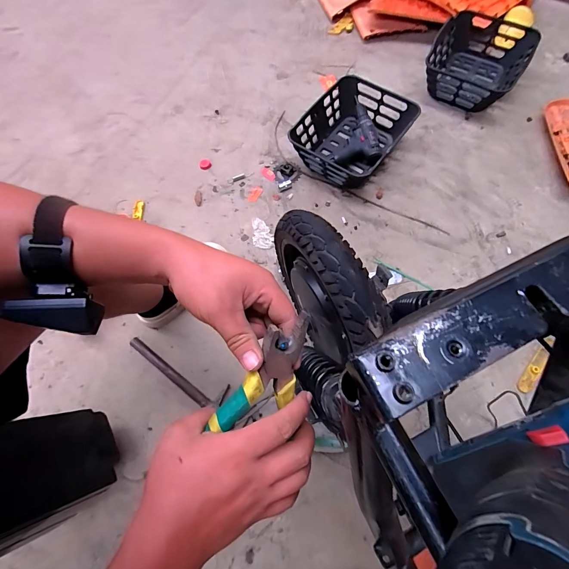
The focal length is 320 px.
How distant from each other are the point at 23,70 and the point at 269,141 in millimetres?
1053

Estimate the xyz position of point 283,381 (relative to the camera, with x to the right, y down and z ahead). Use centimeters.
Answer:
(-0.1, 8.5, 28.0)

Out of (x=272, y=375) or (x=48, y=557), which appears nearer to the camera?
(x=272, y=375)

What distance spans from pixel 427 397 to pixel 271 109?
3.991 ft

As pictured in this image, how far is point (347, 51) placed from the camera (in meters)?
1.288

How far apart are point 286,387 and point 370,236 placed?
74.3cm

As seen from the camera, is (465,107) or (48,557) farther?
(465,107)

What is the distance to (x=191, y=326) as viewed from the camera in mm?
856

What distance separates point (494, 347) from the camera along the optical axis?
0.530 ft

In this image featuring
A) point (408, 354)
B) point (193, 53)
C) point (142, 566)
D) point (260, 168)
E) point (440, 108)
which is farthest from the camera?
point (193, 53)

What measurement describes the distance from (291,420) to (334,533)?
23.52 inches

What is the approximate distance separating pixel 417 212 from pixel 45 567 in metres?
1.290

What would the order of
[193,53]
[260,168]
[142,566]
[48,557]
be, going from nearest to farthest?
[142,566] → [48,557] → [260,168] → [193,53]

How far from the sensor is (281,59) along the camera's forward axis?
126.9 cm

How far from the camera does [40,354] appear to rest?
0.847 m

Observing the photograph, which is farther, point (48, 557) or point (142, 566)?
point (48, 557)

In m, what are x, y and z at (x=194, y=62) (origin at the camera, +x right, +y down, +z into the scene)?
(-0.352, -0.867, 1.250)

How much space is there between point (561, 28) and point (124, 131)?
172.8 cm

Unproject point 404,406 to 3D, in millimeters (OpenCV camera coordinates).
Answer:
(56, 57, 150)

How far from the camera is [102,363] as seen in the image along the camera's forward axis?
826 mm

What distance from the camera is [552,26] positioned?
4.163ft

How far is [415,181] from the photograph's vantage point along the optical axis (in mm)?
1020

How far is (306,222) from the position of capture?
0.496 m
